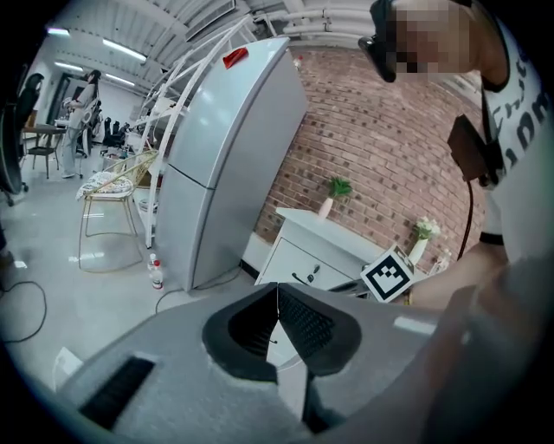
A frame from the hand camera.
Q1. Okay, the surface at (x=300, y=265) versus the surface at (x=299, y=127): which one's closer to the camera?
A1. the surface at (x=300, y=265)

Q2. The surface at (x=335, y=106) and the surface at (x=379, y=285): which one is nearer to the camera?
A2. the surface at (x=379, y=285)

Q3. distance from camera to the surface at (x=235, y=153)? Roughly is fine.
A3. 52 centimetres

